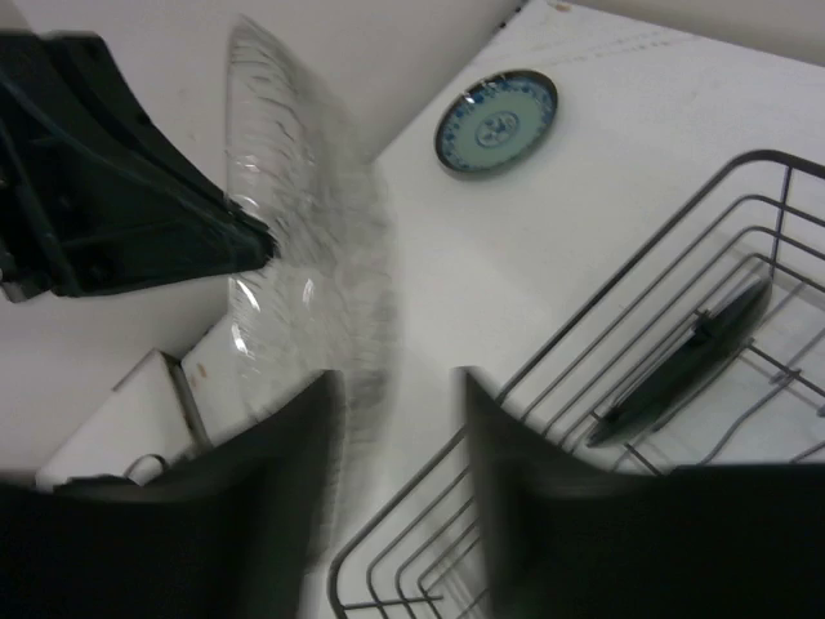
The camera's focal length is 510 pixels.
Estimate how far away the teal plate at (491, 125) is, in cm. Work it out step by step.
True size: about 15.0 cm
Edges: (436, 150), (556, 90)
Apparent size = sqrt((556 - 436)^2 + (150 - 90)^2) = 134 px
Depth = focal length * true size / apparent size = 510 * 15.0 / 134 = 57.1 cm
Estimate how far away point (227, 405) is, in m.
0.623
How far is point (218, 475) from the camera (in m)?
0.075
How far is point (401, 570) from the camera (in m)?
0.426
